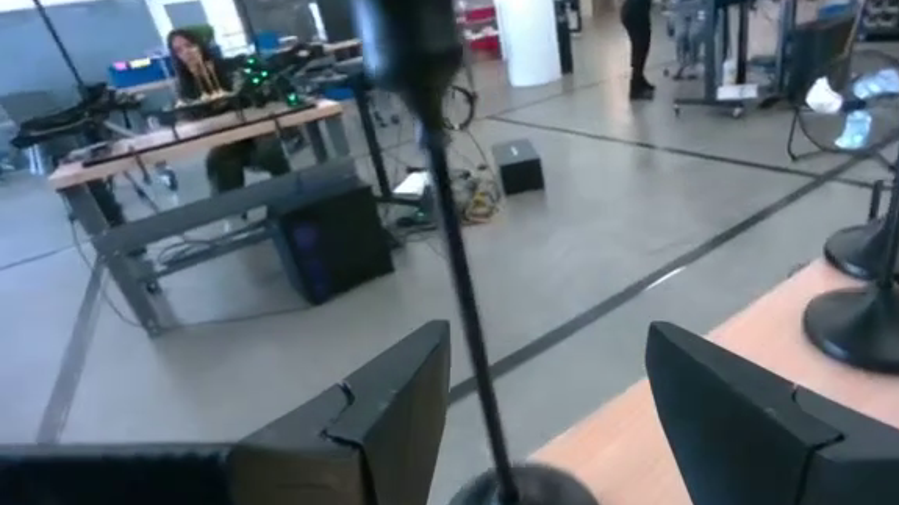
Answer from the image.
Is the tall black holder located at column 877, row 329 left or right of the robot hand?
right
how far till the fingertips are even with the tall black holder located at column 877, row 329
(Unit: mm)
135 millimeters
